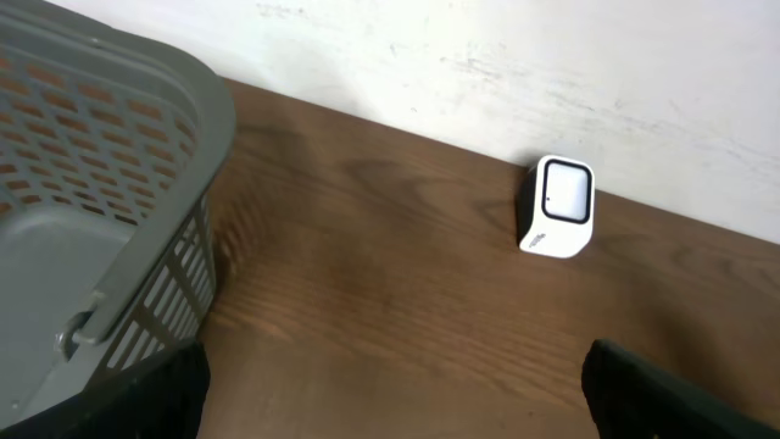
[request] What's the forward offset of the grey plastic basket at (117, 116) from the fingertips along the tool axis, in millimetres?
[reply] Approx. 247 mm.
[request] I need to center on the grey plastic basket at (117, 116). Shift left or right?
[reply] Left, that's it.
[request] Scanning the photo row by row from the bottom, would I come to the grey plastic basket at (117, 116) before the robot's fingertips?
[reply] No.
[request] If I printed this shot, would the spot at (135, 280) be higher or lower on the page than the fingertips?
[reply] The spot at (135, 280) is higher in the shot.
